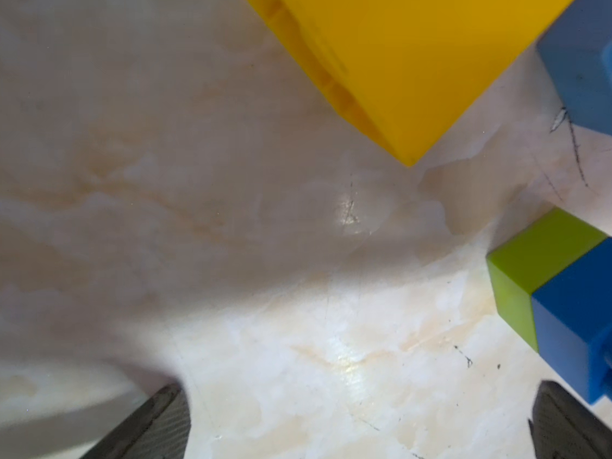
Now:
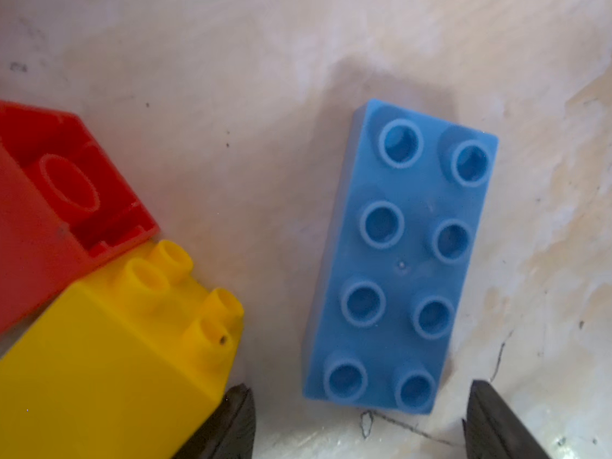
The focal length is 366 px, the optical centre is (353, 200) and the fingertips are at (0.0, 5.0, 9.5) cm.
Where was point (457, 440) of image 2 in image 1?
[591, 180]
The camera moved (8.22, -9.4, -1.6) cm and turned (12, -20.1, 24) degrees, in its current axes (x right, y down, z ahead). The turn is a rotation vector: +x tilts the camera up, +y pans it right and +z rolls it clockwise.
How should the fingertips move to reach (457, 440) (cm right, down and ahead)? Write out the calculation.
Match in image 1: (591, 180)
Lens distortion: small
Without the rotation = (591, 180) rotated by (-12, 20.1, -24) degrees = (799, 100)
Parallax in x = 799 − 457 = 342 px
Pixels from centre = 799 − 353 = 446 px
Depth = (focal length × move right − pixels from centre × move ahead) / parallax = (366 × 8.22 − 446 × (-1.6)) / 342 = (3008.52 − (-713.6)) / 342 = 3722.12 / 342 = 10.9 cm
Right of the camera ≈ 3.1 cm
Down from the camera ≈ 6.7 cm
Offset = (right, down, depth) − fingertips = (3.1, 6.7, 10.9) − (0.0, 5.0, 9.5) = (3.1, 1.7, 1.4) cm
Between the fingers? no
